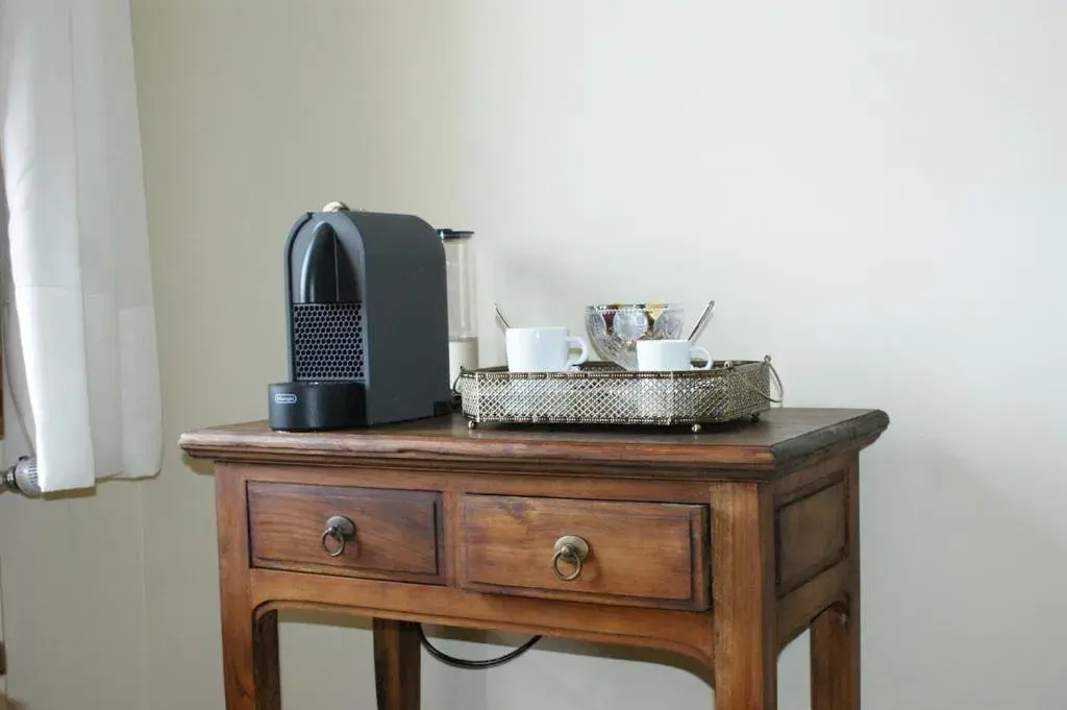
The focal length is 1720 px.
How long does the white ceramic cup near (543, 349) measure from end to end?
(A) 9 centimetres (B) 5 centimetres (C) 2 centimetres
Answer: A
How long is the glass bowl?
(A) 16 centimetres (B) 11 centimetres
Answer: B
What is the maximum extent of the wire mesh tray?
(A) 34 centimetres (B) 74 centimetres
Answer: A
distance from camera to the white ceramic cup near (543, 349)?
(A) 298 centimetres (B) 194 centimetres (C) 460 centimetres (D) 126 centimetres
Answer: B
